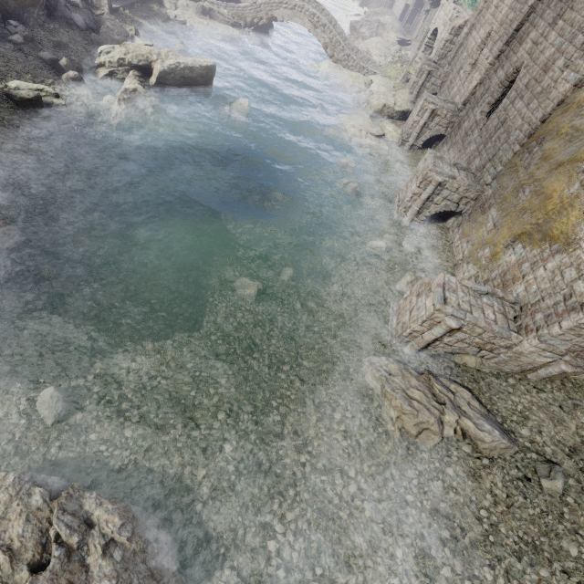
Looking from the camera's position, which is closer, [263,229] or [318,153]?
[263,229]

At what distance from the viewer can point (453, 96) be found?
24.3 m

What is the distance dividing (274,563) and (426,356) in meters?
8.70

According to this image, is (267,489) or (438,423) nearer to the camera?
(267,489)

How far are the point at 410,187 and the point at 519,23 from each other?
476 inches

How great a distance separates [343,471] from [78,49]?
27.9 metres

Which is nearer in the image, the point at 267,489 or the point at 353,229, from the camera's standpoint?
the point at 267,489

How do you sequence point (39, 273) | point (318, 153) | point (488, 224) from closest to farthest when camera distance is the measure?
point (39, 273) < point (488, 224) < point (318, 153)

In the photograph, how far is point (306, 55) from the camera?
35.0 m

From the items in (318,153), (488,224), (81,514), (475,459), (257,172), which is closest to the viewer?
(81,514)

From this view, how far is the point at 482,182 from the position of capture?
1599 cm

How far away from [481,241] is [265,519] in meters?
14.8

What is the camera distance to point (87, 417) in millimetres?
8570

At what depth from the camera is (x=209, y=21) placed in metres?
29.8

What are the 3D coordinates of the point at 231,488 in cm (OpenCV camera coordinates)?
(-173, 562, 834)

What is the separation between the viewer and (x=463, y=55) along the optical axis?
25078mm

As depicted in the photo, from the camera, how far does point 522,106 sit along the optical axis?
15.0 metres

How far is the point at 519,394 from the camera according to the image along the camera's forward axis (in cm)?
1100

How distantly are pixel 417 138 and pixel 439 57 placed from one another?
14827 mm

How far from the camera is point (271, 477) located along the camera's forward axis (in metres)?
8.69

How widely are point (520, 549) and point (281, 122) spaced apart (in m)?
28.1

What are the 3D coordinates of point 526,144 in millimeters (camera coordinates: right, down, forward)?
(10946, -6892, 13656)

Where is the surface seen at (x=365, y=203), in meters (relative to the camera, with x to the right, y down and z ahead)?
(4.80, -5.75, 19.06)
